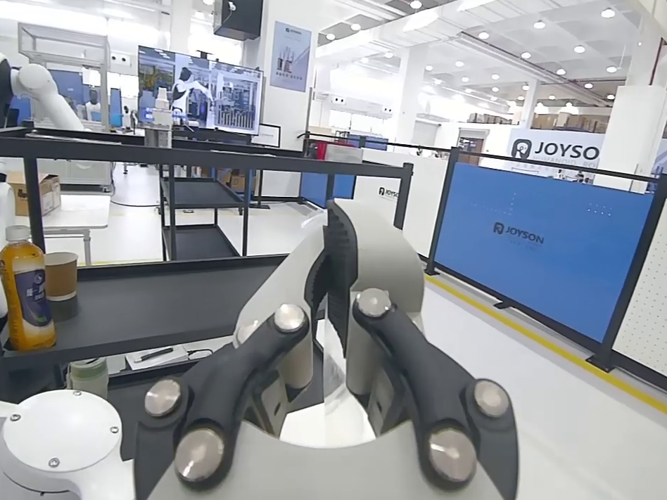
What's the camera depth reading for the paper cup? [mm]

668 mm, roughly.

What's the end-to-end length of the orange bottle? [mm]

Maybe 201 mm.

